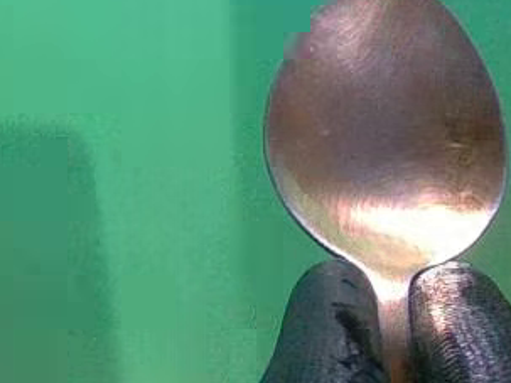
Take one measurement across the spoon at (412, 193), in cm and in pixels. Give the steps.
True span ≈ 3.5 cm
Opposite edges: (319, 242), (505, 145)
Span in pixels = √((505 − 319)² + (242 − 145)²) = 210 px
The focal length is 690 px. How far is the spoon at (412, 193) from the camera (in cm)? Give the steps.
Distance from the camera = focal length × true span ÷ span in pixels = 690 × 3.5 ÷ 210 = 11.5 cm
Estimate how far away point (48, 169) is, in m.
0.39
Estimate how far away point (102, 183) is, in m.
0.39
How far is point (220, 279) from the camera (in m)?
0.40
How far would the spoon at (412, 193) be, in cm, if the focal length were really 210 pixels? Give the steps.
Distance from the camera = focal length × true span ÷ span in pixels = 210 × 3.5 ÷ 210 = 3.5 cm
